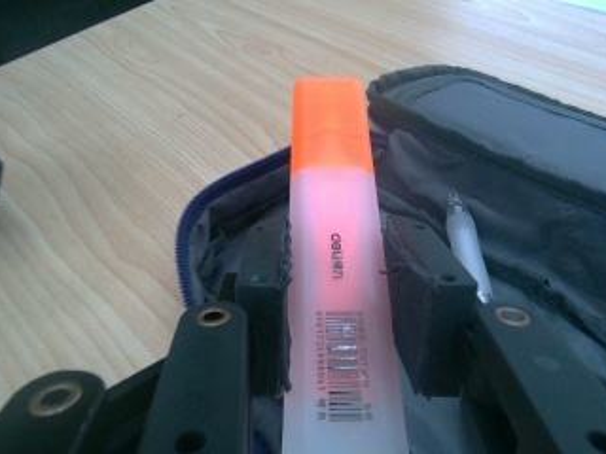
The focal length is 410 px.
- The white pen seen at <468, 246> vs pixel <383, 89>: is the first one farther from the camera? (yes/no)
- No.
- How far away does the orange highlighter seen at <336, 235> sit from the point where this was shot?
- 9.4 cm.
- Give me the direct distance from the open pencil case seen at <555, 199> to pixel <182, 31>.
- 32.0 cm.
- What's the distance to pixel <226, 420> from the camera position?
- 4.9 cm.
